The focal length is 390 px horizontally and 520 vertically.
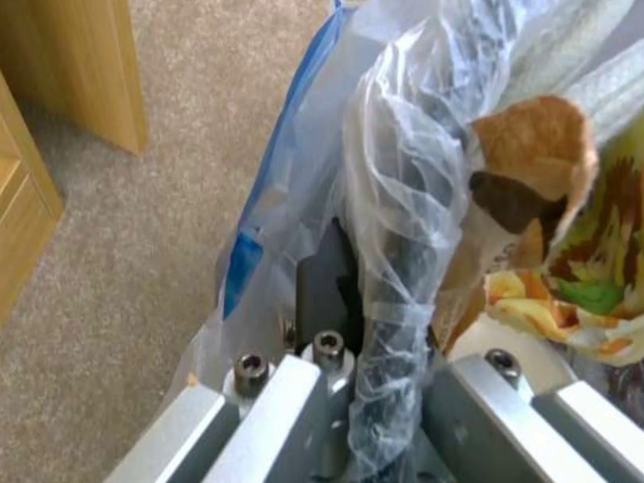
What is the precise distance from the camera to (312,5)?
64.9 cm

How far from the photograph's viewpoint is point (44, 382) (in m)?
0.356

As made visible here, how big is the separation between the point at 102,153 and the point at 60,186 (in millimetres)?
55

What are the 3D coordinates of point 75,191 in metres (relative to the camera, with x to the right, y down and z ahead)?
(-0.281, -0.043, 0.426)

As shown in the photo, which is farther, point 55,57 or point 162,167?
point 162,167

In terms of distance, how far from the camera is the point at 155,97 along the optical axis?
0.498 m

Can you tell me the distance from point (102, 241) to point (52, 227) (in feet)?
0.165

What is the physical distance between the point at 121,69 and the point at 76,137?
0.125 meters

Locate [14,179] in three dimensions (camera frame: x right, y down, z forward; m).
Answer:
(-0.271, -0.041, 0.327)

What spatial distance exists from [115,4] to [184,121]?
16.8cm

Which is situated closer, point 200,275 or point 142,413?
point 142,413

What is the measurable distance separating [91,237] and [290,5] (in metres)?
0.413

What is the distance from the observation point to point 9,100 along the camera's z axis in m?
0.297

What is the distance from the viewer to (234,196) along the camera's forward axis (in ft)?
1.576

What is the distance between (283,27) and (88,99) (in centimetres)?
30.7

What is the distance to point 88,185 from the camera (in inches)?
17.07

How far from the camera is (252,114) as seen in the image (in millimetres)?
531

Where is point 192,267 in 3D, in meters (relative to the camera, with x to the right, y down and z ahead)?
(-0.148, 0.023, 0.435)

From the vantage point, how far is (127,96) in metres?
0.401

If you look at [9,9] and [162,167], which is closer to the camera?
[9,9]

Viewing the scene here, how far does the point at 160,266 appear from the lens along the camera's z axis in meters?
0.425
